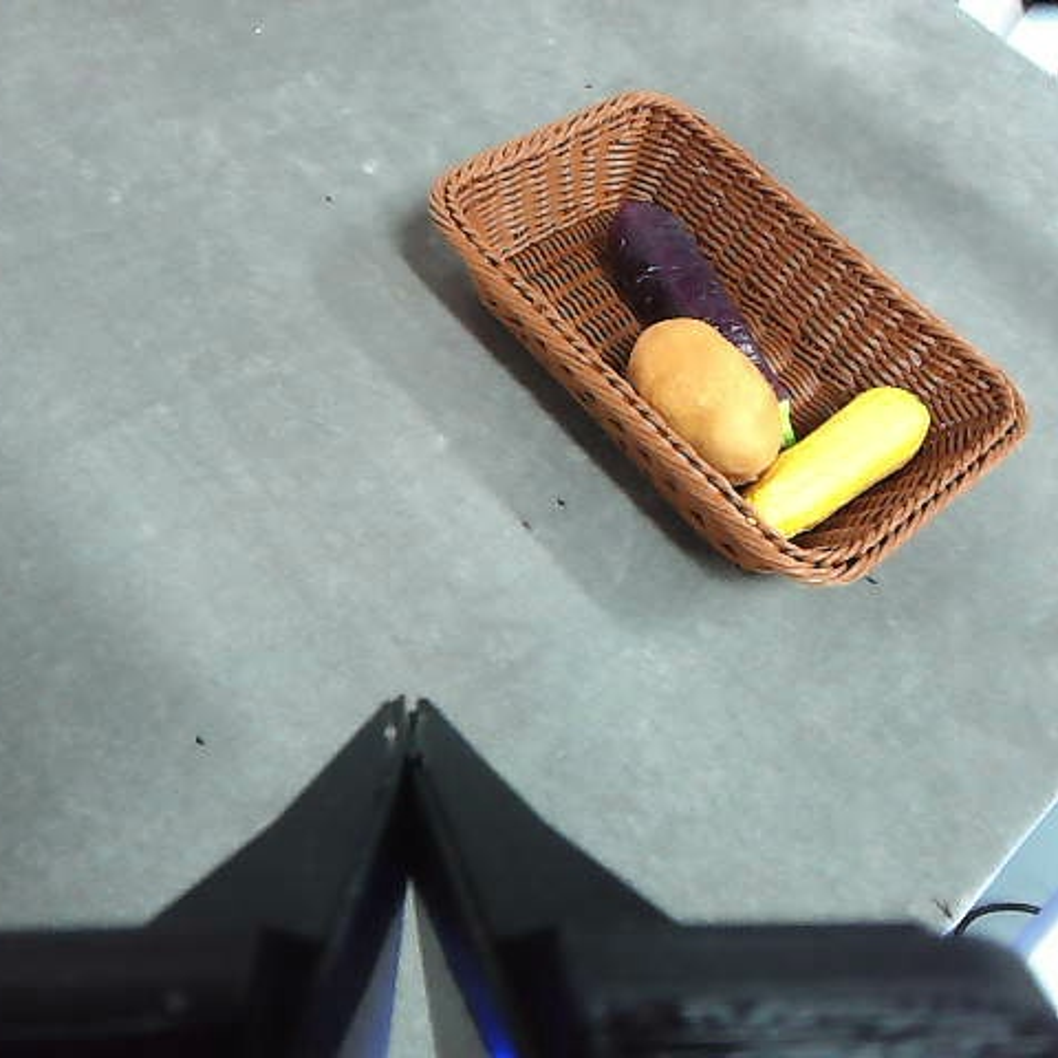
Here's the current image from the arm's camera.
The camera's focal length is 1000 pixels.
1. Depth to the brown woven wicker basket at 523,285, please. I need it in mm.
About 502 millimetres
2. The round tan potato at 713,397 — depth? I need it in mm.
About 489 millimetres
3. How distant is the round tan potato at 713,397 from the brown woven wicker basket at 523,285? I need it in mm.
About 109 millimetres
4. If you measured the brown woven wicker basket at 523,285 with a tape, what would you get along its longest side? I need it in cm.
About 29.3 centimetres
